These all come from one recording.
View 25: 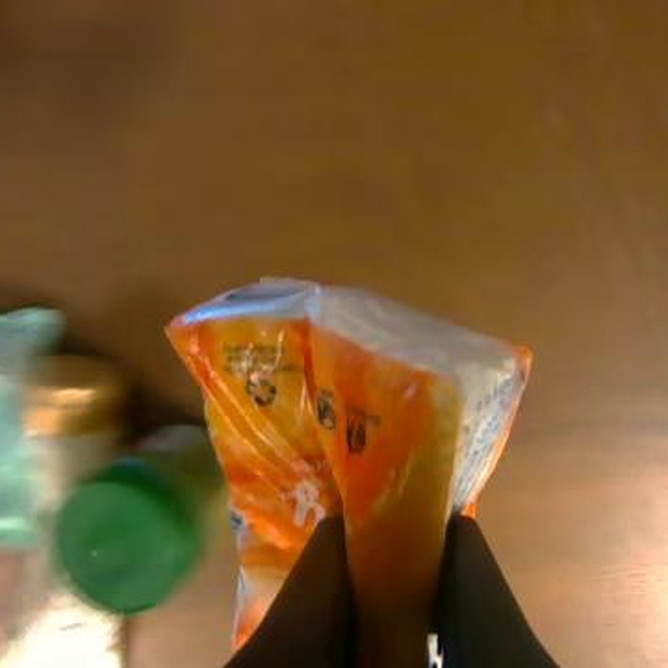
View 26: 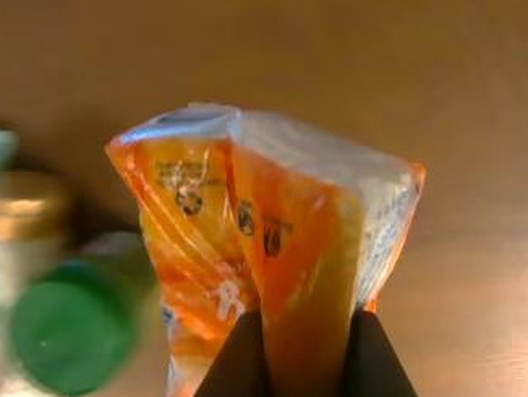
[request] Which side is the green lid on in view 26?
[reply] left
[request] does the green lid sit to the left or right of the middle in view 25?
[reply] left
